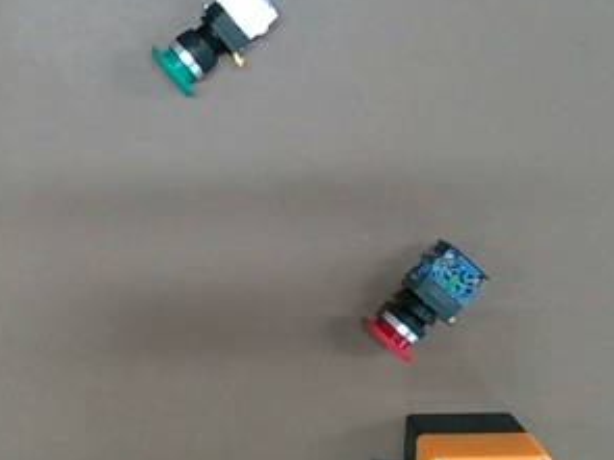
Operator: Not the pixel distance, the real one: how far is point 17,334 from point 490,73? I need it in centimeters.
Robot: 36.2
Operator: Which is at a greater distance from the camera, point 475,381 or point 225,50?
Robot: point 475,381
Operator: Work out how far point 282,282 is from the camera's viewpoint. I need it in centimeters.
Robot: 55.5
Operator: How far into the scene is point 259,298, counting from the camera? I need it in centimeters.
Robot: 55.6
Operator: How far is point 490,73 from where the picture was taken? I need it in centimeters.
Robot: 54.2
Operator: How far away from the viewer does point 242,365 sit? I need it in centimeters.
Robot: 56.5
Operator: Give me the range from the camera to point 17,334. I need it in centimeters.
Robot: 54.0
Operator: If I drew a straight line from point 475,381 to point 225,50, how long would it be? I need it in centimeters.
Robot: 28.8
